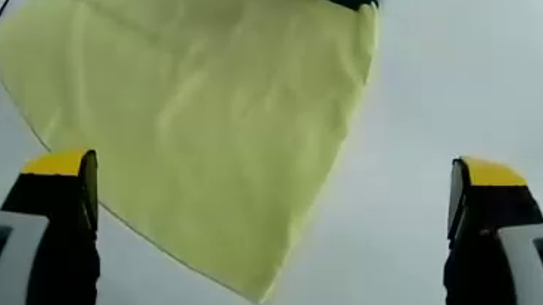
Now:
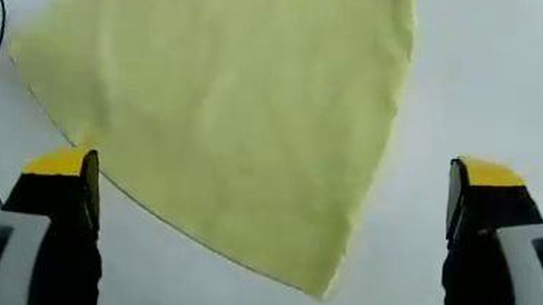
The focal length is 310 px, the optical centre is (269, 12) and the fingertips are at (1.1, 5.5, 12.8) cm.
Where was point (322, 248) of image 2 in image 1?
[261, 257]
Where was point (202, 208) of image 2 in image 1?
[155, 210]
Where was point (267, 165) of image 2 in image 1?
[218, 175]
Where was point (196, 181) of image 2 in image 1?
[152, 184]
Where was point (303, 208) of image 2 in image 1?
[248, 218]
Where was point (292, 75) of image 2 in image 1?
[248, 89]
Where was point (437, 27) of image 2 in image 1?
[399, 49]
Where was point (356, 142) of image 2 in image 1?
[304, 160]
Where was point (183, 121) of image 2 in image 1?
[144, 125]
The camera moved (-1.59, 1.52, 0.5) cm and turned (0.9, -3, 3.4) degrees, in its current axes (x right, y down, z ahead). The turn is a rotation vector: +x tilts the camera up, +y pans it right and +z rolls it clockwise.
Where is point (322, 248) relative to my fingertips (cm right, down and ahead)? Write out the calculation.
In image 1: (261, 257)
Lens distortion: too large to triangulate
Depth by eye ≈ 12.7 cm
Right of the camera ≈ 2.8 cm
Down from the camera ≈ 12.4 cm
Offset = (right, down, depth) - fingertips = (2.8, 12.4, 12.7) - (1.1, 5.5, 12.8) = (1.7, 6.9, -0.1) cm
Between the fingers? no
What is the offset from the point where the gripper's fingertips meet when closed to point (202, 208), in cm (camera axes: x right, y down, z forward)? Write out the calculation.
In image 1: (155, 210)
Lens distortion: too large to triangulate
Depth by eye ≈ 14.8 cm
Right of the camera ≈ -3.8 cm
Down from the camera ≈ 11.2 cm
Offset = (right, down, depth) - fingertips = (-3.8, 11.2, 14.8) - (1.1, 5.5, 12.8) = (-4.9, 5.7, 2.0) cm
Between the fingers? no
